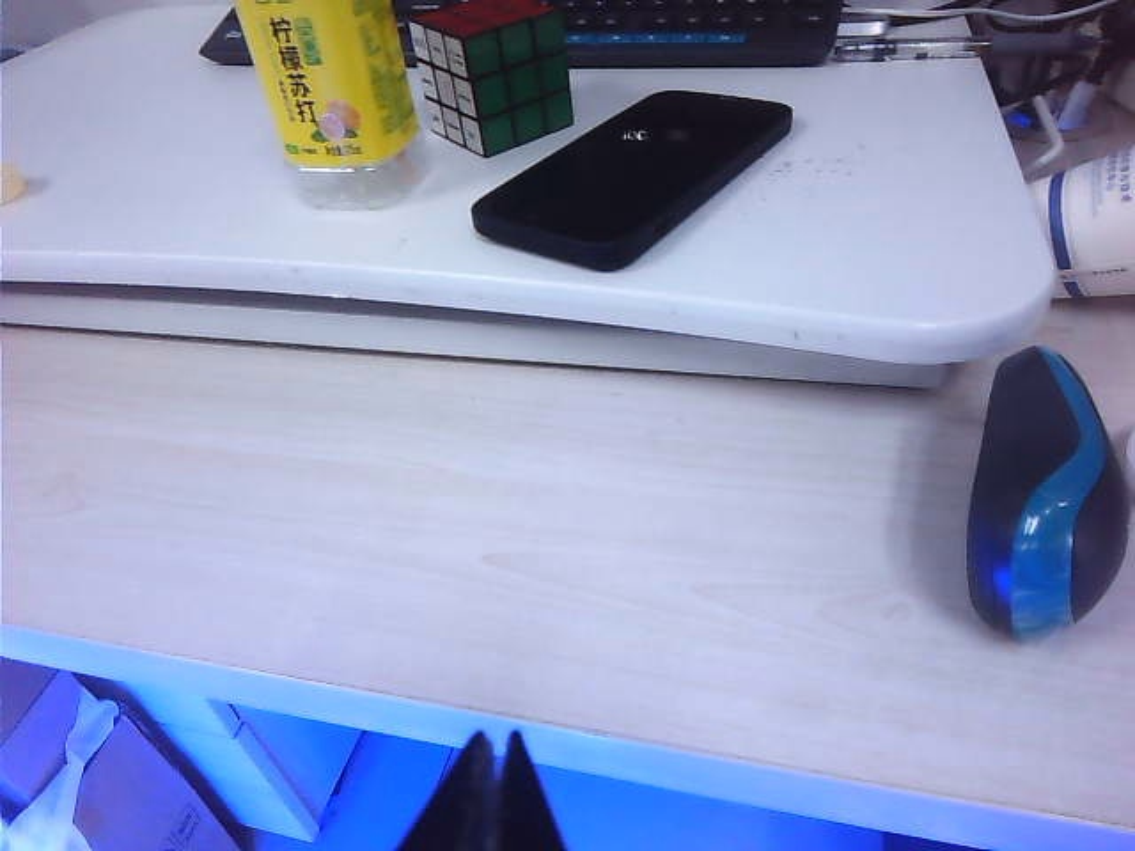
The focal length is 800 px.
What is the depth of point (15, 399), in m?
0.395
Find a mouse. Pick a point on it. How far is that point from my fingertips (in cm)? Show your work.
Where the fingertips would meet: pixel (502, 737), depth: about 9.6 cm
Mouse: pixel (1043, 495), depth: about 22.0 cm
Forward = object depth - fingertip depth = 22.0 - 9.6 = 12.4 cm
Right of the fingertips: about 13.5 cm
Down from the fingertips: about -1.7 cm
Straight-line distance = sqrt(forward^2 + right^2 + down^2) = sqrt(12.4^2 + 13.5^2 + (-1.7)^2) = 18.4 cm
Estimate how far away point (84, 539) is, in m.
0.318
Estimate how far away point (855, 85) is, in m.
0.441
